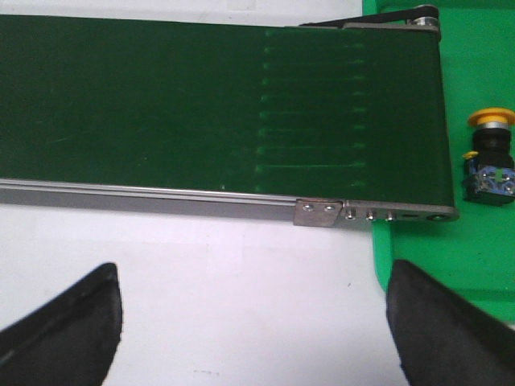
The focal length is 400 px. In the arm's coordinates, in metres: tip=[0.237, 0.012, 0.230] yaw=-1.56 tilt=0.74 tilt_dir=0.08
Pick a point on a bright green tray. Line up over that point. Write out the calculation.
Bright green tray: at (467, 252)
Spot straight below the gripper: (282, 322)
Gap right in the picture ≈ 0.158 m
Gap up in the picture ≈ 0.054 m
Picture right, in the arm's axes = (cos(yaw), sin(yaw)) = (cos(-1.56), sin(-1.56)) = (0.011, -1.000)
Picture up, in the arm's axes = (-sin(yaw), cos(yaw)) = (1.000, 0.011)
Move = gap right × picture right + gap up × picture up = 0.158 × (0.011, -1.000) + 0.054 × (1.000, 0.011) = (0.056, -0.157) m
Goal = tip + move = (0.237, 0.012) + (0.056, -0.157) = (0.293, -0.145) m
Length of the move = √(0.056² + (-0.157)²) = 0.167 m
Already lined up (within 0.02 m)? 0.167 ≥ 0.02, so no
